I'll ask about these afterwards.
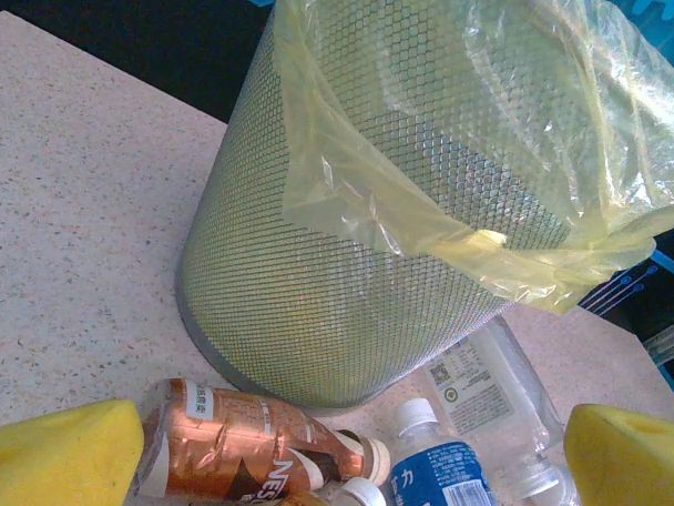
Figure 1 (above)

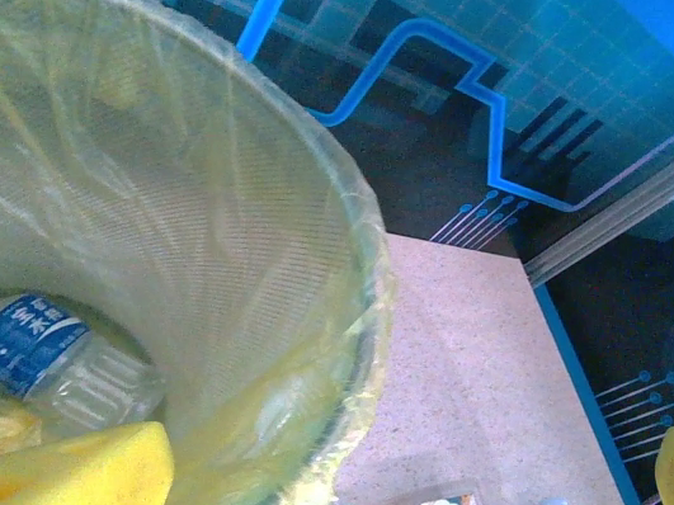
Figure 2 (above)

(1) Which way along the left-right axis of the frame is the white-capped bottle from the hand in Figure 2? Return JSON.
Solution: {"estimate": "left"}
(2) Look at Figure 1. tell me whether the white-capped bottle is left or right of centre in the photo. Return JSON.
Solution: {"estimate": "right"}
